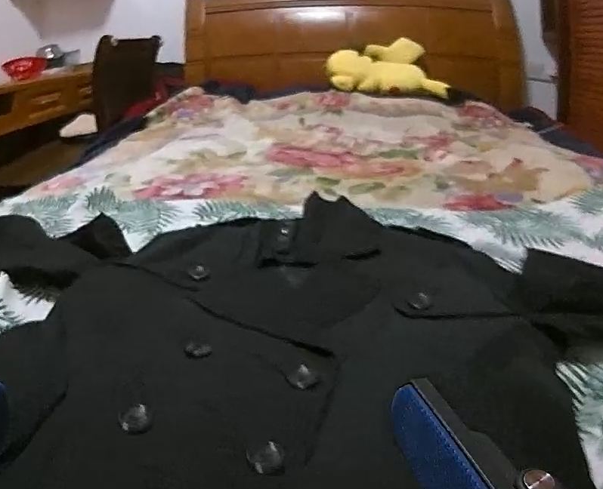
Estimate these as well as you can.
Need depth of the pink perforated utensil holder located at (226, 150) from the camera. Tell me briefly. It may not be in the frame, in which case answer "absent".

absent

